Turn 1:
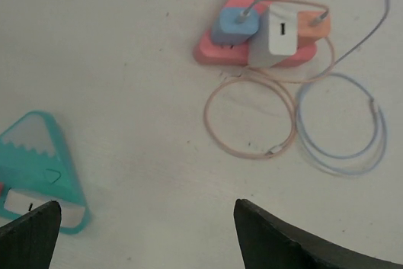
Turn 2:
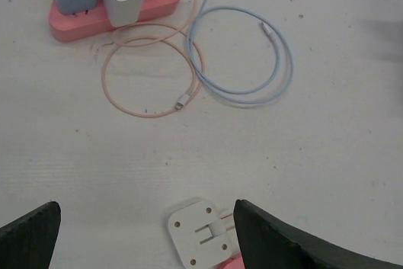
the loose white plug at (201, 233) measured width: 0.05 m
